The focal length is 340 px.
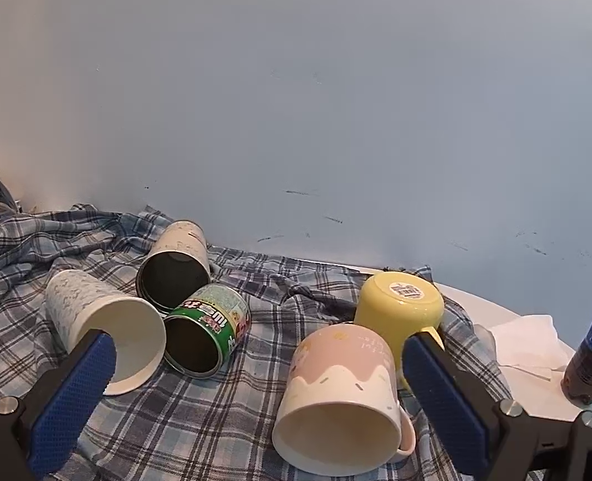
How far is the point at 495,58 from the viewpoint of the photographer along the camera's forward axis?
462 mm

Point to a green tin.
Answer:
[210, 327]

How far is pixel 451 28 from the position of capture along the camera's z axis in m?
0.45

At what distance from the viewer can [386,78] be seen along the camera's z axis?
48.5cm

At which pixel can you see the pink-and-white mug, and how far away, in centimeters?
(341, 405), 17.6 centimeters

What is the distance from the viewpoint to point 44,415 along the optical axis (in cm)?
5.6

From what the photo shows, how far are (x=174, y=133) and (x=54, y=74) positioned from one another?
29.0 cm

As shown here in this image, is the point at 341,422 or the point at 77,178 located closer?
the point at 341,422

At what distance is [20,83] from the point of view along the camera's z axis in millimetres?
466

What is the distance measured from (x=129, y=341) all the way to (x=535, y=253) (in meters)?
0.72

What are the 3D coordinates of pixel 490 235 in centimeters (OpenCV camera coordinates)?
(36.8, -0.8, 56.9)

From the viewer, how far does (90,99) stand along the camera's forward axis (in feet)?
1.61

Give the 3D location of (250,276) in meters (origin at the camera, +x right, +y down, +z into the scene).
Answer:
(-0.065, 0.052, 0.490)

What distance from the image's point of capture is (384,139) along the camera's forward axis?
1.703 ft

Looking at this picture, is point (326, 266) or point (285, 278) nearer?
point (285, 278)

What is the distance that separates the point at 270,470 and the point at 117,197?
526 millimetres

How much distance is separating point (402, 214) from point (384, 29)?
0.31m

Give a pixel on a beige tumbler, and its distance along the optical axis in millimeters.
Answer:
[177,263], 364 millimeters

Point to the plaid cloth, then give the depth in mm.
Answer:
(202, 447), 210 mm

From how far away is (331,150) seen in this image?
52.7 cm

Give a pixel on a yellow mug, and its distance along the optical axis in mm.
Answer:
[402,305], 279 mm

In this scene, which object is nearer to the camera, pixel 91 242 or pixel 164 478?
pixel 164 478

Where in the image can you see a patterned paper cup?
(102, 327)
